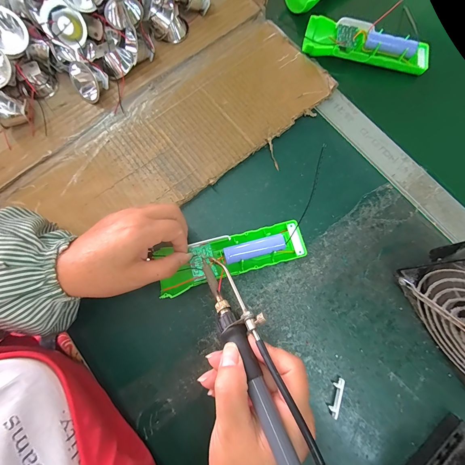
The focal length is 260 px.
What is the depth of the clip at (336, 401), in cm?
26.4
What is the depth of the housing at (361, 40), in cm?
34.3
